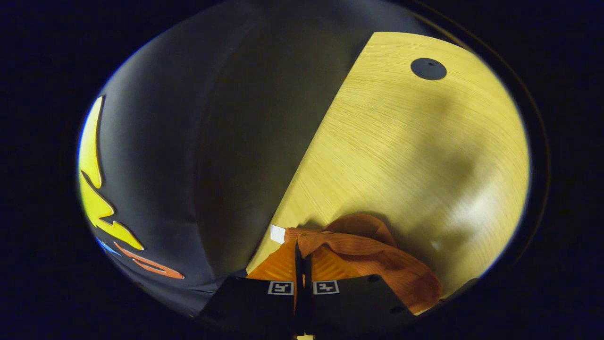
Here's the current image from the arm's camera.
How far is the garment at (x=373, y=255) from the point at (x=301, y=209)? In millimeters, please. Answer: 206 mm.
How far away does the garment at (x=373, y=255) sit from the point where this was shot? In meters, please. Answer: 0.126 m.
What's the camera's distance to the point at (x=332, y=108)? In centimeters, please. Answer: 27.2 cm.
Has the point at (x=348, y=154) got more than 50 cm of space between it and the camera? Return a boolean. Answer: False
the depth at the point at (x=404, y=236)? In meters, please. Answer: 0.141 m.
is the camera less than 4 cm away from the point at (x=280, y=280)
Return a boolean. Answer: False
